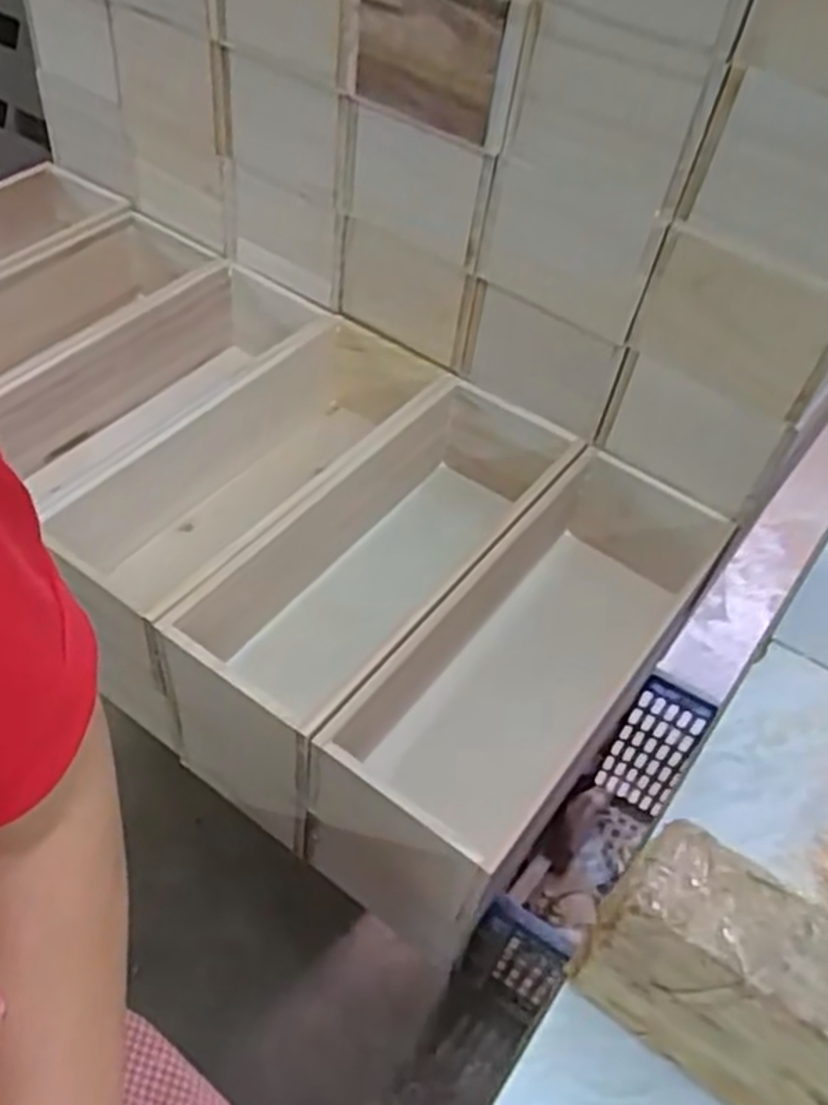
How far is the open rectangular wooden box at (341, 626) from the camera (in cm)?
68.1
